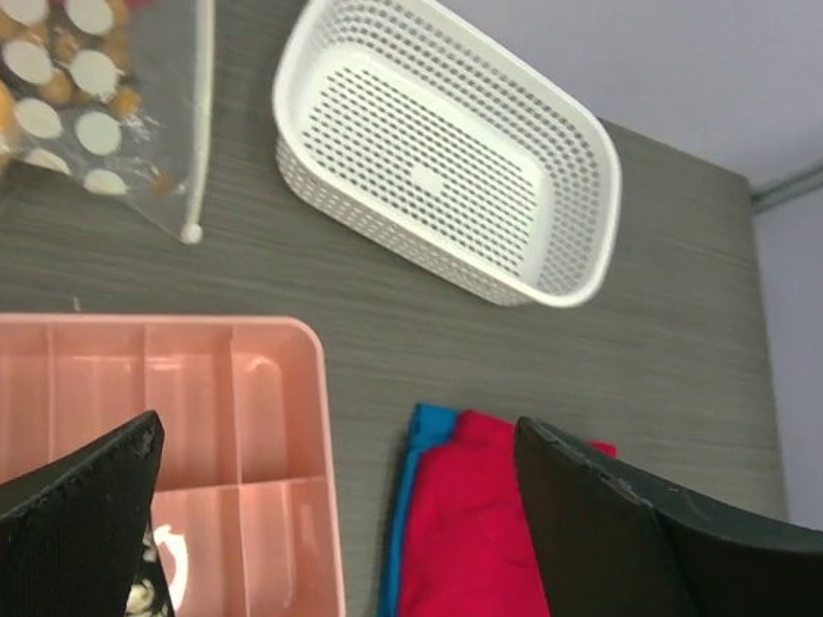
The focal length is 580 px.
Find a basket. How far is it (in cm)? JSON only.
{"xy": [423, 136], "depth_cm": 61.4}
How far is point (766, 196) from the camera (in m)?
0.853
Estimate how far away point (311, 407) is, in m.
0.436
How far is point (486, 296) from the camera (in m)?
0.580
